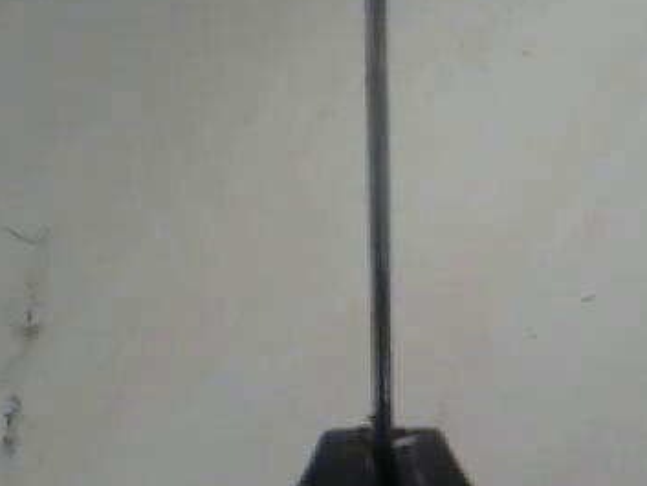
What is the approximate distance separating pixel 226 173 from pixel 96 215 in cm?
3.4

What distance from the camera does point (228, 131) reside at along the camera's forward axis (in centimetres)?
22.7

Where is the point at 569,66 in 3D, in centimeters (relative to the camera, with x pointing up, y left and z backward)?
(4.5, -6.3, -22.9)

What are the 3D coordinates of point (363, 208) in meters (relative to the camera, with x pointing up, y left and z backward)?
(0.009, -0.010, -0.229)

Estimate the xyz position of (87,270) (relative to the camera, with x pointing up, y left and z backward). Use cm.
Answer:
(-0.7, 5.8, -22.8)

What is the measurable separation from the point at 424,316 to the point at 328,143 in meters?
0.05

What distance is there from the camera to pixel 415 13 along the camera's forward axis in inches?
8.94

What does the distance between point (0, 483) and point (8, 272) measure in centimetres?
5.3

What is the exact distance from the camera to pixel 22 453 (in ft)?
0.76

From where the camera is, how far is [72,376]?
229mm

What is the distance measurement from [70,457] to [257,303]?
6.0cm

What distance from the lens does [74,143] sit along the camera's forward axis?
0.743 feet

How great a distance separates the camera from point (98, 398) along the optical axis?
230mm

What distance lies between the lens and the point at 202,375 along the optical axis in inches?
9.06

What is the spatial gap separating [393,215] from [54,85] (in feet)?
0.29

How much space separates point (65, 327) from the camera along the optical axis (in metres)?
0.23

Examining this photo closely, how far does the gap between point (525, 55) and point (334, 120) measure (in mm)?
51

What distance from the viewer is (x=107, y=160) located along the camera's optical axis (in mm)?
227
